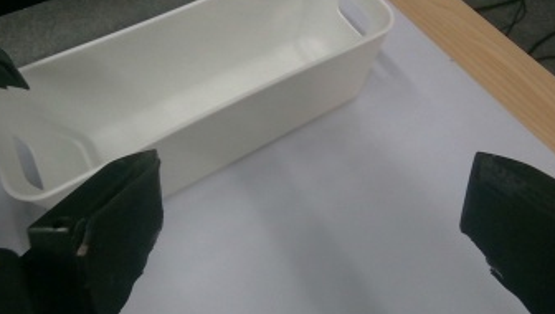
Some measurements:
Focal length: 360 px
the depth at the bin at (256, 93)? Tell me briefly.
Maybe 23.2 centimetres.

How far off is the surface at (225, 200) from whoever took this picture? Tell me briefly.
29.7 centimetres, roughly.

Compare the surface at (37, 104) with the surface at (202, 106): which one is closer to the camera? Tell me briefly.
The surface at (37, 104), it seems.

